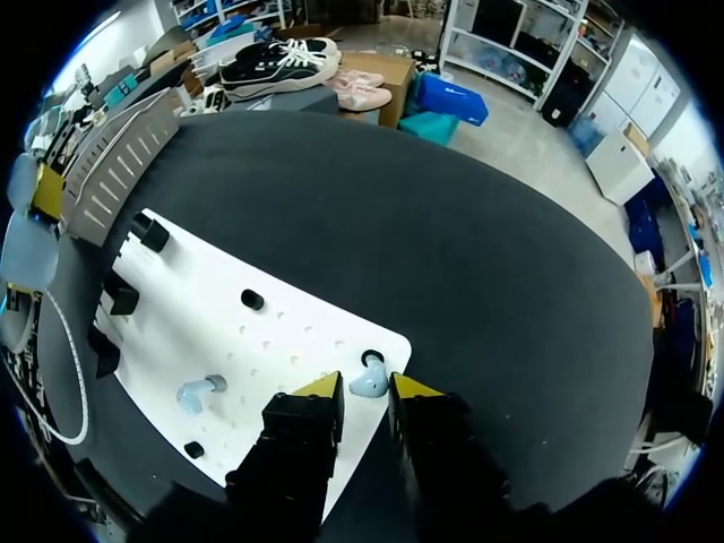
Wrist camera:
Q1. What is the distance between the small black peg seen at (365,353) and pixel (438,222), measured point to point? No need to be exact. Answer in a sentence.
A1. Pixel (438,222) lies at a distance from the small black peg seen at (365,353) of about 11 cm.

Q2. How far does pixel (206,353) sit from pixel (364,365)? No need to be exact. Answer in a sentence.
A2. Taking depth into account, pixel (364,365) and pixel (206,353) are 11 cm apart.

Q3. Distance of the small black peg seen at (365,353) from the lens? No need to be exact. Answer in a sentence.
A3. In this image, the depth of the small black peg seen at (365,353) is roughly 12 cm.

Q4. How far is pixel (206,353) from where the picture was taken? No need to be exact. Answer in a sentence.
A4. From where the picture was taken, pixel (206,353) is about 13 cm away.

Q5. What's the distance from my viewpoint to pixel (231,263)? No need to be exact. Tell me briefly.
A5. Measured from the camera, pixel (231,263) is 15 cm away.

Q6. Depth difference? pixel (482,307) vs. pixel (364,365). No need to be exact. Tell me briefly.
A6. Depth-wise, pixel (482,307) exceeds pixel (364,365) by 2 cm.

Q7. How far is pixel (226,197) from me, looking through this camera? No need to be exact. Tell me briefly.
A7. The camera sees pixel (226,197) at a depth of 18 cm.

